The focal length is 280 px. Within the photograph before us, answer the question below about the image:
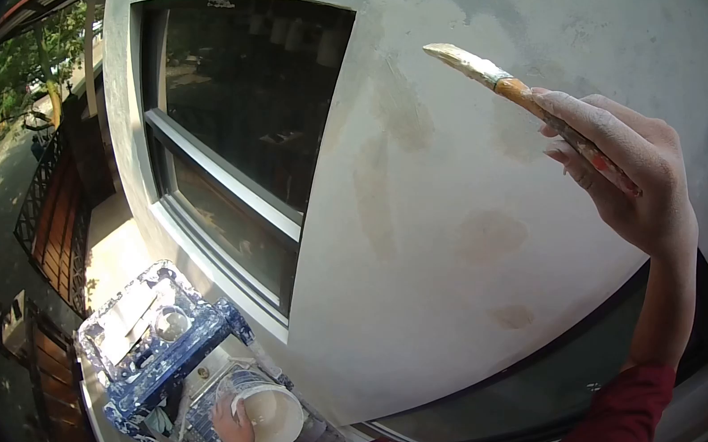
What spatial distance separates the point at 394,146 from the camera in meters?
0.318

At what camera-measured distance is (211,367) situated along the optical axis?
1.808 metres

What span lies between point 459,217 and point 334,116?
0.205 meters

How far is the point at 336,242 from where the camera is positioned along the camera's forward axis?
0.460m

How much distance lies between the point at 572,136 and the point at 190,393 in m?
2.585

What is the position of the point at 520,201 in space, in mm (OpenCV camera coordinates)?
(185, -21, 265)

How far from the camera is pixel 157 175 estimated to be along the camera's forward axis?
3.479 feet

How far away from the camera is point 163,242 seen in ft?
4.194

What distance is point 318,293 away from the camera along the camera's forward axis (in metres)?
0.584

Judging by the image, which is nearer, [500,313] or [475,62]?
[475,62]

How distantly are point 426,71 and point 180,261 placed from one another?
4.527ft

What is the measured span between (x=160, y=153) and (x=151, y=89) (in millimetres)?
295

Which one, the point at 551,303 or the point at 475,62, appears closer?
the point at 475,62

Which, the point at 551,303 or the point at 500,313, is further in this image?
the point at 500,313

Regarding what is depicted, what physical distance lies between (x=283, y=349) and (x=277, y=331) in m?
0.101

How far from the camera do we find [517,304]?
0.324m

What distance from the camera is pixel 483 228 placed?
305 mm

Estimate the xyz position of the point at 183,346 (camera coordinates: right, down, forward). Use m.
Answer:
(-0.250, 0.182, 0.311)

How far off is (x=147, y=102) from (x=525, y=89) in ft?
4.230

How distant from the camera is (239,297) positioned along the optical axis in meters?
0.973

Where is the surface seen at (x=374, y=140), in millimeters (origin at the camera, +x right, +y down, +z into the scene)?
(25, -99, 327)

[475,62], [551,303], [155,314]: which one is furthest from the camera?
[155,314]

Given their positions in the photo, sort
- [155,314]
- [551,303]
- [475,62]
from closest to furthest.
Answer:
[475,62]
[551,303]
[155,314]
